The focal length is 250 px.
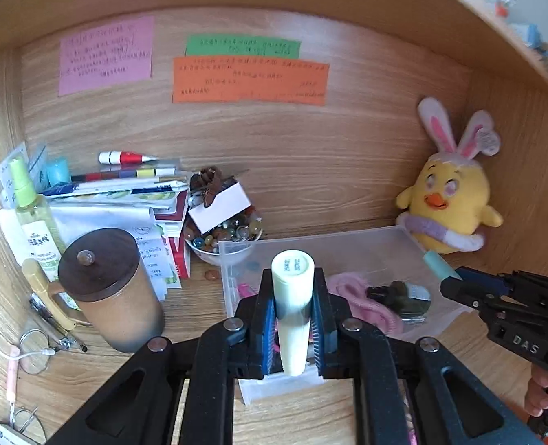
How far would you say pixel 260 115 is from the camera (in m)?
0.319

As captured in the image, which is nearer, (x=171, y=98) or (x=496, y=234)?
(x=171, y=98)

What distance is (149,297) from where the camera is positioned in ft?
0.736

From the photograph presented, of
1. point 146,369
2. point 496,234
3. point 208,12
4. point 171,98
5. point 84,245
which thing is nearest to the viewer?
point 146,369

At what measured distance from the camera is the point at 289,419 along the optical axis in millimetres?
186

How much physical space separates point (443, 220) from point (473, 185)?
79 millimetres

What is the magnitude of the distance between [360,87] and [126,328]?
0.425 m

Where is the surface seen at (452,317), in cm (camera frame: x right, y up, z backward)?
(19.8, -11.1, -21.6)

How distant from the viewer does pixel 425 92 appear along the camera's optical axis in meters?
0.337

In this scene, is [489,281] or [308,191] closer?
[489,281]

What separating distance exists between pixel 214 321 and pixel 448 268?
25.6 centimetres

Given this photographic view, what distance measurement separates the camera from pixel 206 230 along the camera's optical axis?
305 mm

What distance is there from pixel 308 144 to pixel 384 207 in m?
0.220

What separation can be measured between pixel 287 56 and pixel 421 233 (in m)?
0.347

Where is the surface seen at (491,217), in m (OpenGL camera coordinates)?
(0.340, 0.005, -0.285)

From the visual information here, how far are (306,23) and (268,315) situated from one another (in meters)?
0.338

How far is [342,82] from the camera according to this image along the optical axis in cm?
31.1

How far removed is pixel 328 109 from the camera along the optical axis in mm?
332

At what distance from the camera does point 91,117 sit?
0.831 ft

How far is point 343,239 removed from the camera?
0.314m

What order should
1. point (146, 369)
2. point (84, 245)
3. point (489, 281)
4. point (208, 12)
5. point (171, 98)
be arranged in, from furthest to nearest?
point (171, 98), point (208, 12), point (84, 245), point (489, 281), point (146, 369)

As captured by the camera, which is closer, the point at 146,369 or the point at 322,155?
the point at 146,369

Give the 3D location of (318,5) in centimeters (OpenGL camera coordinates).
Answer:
(4.6, 25.3, -20.8)
